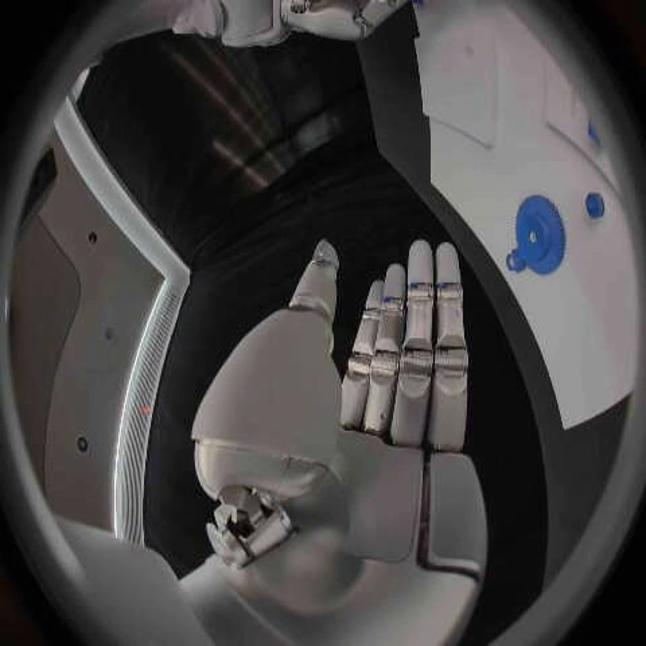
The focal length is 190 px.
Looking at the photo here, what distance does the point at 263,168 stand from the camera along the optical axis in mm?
1085

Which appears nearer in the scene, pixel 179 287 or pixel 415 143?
pixel 415 143

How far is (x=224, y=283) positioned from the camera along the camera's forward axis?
4.173ft

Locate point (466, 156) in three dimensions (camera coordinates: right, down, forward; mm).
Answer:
(195, -187, 169)

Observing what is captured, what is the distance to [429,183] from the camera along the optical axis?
1.039ft

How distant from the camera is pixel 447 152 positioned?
20.8 cm

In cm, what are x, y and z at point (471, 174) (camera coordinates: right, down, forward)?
(20.3, -16.8, 17.5)

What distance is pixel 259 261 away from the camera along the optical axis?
1213 mm

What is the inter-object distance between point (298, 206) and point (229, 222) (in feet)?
2.025

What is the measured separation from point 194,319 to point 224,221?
2.315 feet

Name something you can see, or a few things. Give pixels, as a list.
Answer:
- gear [541, 225]

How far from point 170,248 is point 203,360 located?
1.049 metres

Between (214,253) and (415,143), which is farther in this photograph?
(214,253)

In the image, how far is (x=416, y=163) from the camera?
0.341 metres

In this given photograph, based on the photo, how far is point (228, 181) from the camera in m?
1.087

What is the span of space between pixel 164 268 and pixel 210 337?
84.4 centimetres

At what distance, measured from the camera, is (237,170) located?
41.13 inches
